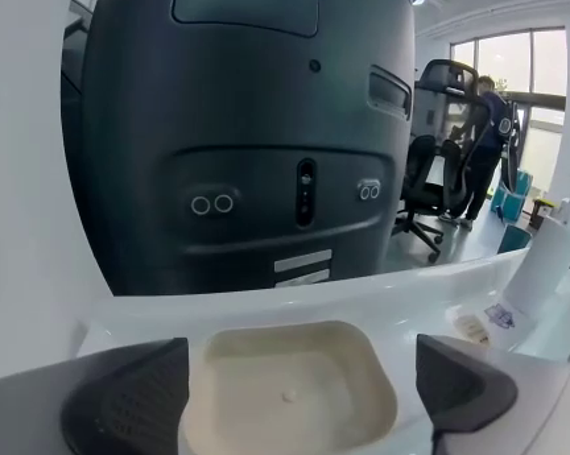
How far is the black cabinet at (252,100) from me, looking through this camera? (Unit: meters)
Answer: Depth: 0.189 m.
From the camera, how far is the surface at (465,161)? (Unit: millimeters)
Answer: Maybe 841 mm.
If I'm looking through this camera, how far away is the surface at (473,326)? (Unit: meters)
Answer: About 0.129 m.
